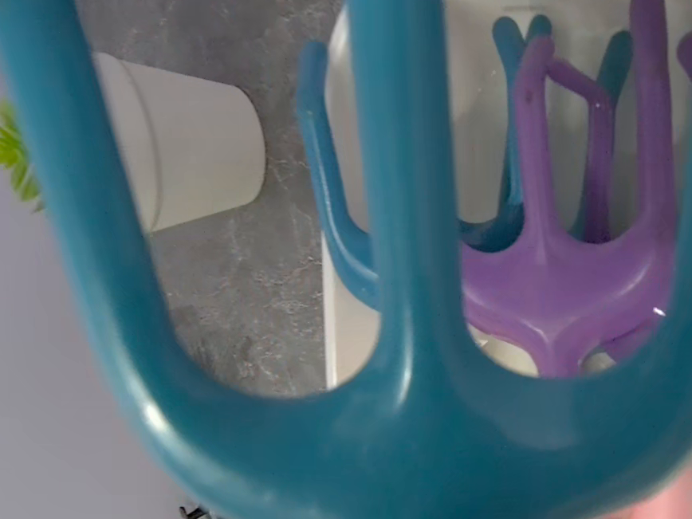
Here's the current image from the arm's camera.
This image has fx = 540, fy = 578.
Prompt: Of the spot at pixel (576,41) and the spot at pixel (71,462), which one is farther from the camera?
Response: spot at pixel (71,462)

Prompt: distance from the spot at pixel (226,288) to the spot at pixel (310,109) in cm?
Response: 26

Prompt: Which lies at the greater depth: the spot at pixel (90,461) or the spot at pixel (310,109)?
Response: spot at pixel (90,461)

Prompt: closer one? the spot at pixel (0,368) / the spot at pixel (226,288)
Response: spot at pixel (226,288)

